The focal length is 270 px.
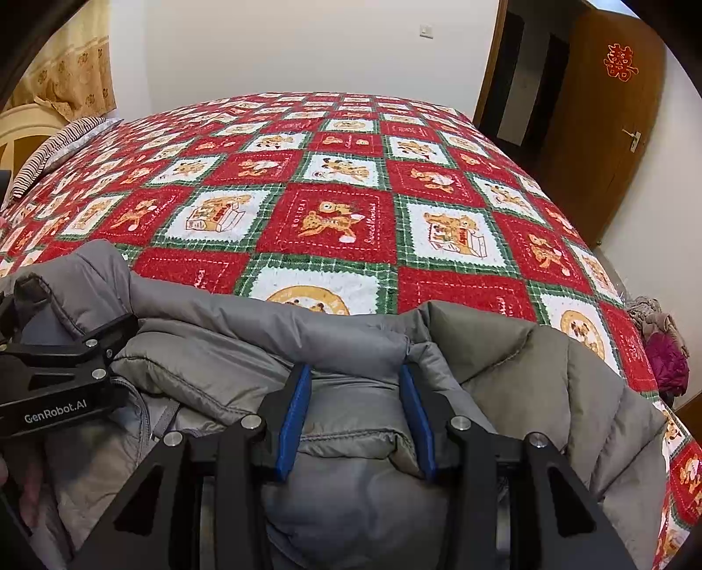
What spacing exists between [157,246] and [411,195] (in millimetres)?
213

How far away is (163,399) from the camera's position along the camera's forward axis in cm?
9.5

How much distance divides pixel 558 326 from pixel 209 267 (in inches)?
9.04

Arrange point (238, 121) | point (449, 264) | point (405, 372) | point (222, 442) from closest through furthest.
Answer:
point (222, 442)
point (405, 372)
point (449, 264)
point (238, 121)

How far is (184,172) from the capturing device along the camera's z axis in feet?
0.780

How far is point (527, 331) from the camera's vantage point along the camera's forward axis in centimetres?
10.5

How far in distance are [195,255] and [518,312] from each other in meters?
0.211

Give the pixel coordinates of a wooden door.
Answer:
(605, 118)

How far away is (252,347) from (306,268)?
0.213ft

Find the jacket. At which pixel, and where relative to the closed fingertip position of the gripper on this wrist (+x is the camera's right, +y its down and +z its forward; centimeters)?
(548, 373), offset (8.2, -0.6, -3.9)

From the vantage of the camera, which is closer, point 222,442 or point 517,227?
point 222,442

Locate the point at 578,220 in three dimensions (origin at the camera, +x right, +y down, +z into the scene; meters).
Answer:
(1.583, -0.573, 1.343)

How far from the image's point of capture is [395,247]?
17.5 cm

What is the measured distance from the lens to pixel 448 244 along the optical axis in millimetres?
182

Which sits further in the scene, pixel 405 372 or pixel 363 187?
pixel 363 187

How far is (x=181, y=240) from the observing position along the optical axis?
16.3 centimetres

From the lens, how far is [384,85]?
1.278 m

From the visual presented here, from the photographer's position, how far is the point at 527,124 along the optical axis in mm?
2410

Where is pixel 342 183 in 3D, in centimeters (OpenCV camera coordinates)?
(-1.0, -10.6, 22.5)
